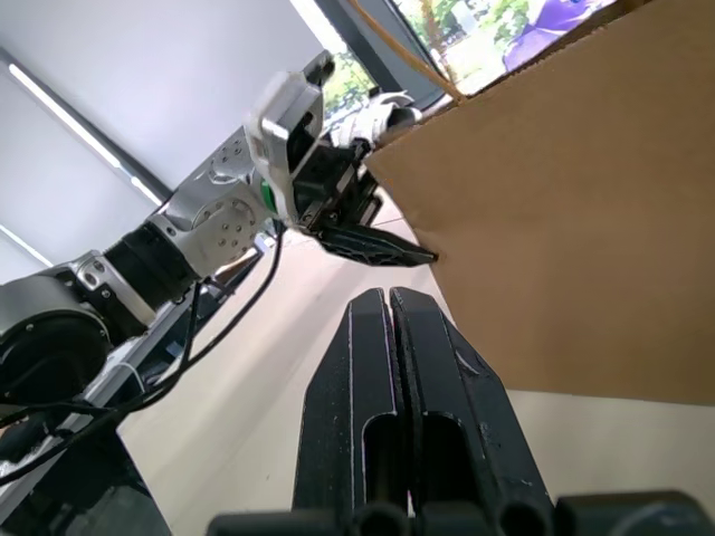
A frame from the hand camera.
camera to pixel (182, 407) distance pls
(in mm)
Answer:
536
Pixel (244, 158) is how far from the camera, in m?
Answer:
0.277
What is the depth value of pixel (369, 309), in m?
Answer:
0.083
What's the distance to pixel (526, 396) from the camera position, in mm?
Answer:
221
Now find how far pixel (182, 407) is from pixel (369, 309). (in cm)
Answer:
52.4
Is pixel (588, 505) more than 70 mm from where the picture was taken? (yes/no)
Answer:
No.
